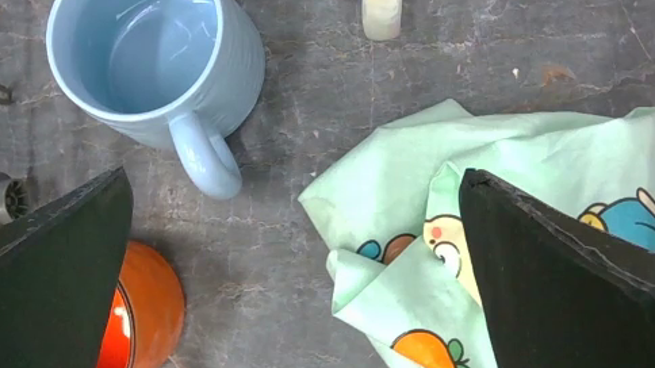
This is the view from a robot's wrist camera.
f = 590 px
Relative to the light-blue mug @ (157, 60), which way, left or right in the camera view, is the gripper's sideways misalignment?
right
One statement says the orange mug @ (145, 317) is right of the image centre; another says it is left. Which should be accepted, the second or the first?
the second
